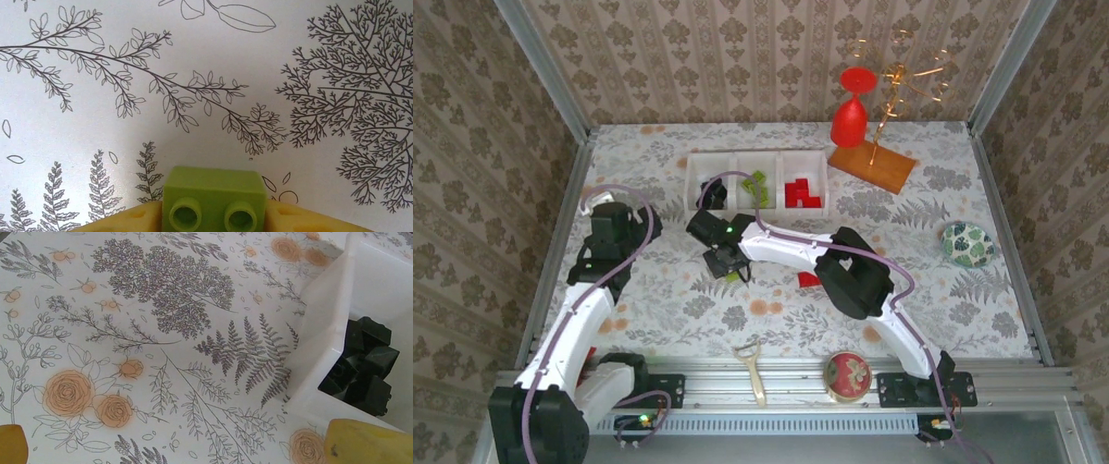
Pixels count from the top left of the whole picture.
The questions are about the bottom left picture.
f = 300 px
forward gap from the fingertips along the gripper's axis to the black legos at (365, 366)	17.4 centimetres
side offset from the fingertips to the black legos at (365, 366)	18.7 centimetres right
